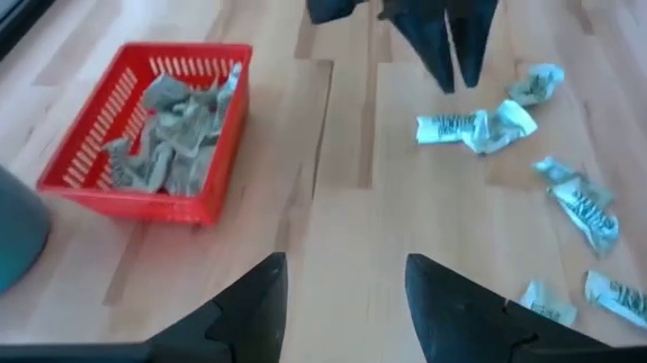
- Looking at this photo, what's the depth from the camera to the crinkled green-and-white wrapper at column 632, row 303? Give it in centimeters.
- 21.7 centimeters
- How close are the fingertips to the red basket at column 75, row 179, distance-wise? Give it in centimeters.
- 23.0 centimeters
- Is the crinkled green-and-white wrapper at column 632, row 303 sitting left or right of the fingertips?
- right
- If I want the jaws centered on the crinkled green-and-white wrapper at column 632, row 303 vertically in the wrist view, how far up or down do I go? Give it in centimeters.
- 7.5 centimeters down
